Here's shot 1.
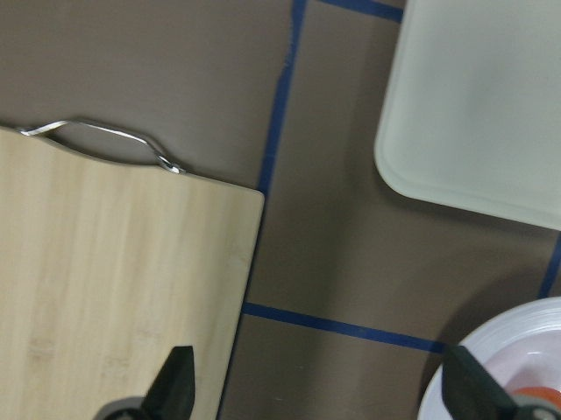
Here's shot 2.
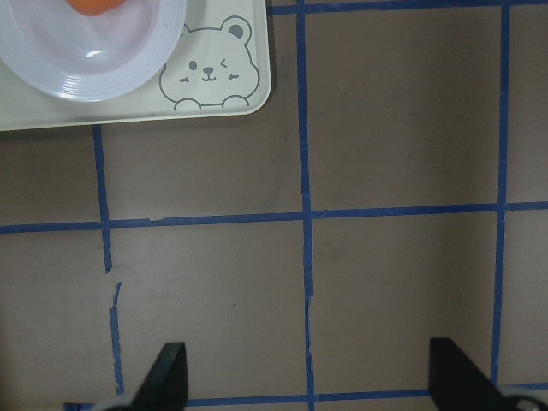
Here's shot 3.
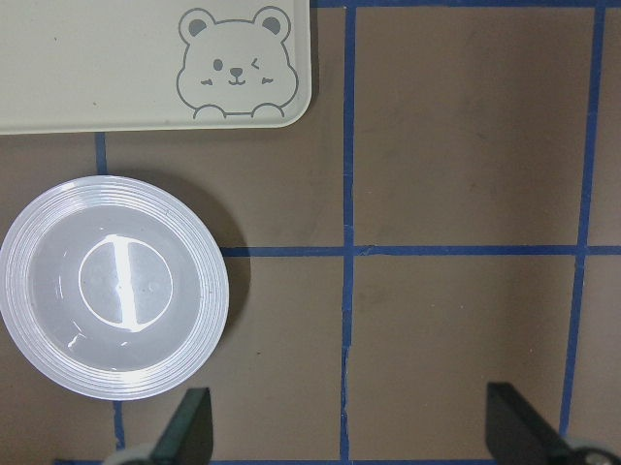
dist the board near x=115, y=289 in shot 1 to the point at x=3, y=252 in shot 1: 9.0 cm.
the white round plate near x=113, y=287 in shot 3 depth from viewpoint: 45.7 cm.
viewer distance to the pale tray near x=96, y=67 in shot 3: 42.8 cm.
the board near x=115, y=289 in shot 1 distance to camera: 32.0 cm.
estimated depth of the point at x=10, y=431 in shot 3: 49.2 cm.
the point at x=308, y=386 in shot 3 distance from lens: 48.4 cm.
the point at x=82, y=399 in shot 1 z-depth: 33.5 cm.
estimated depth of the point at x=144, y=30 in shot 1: 30.0 cm.
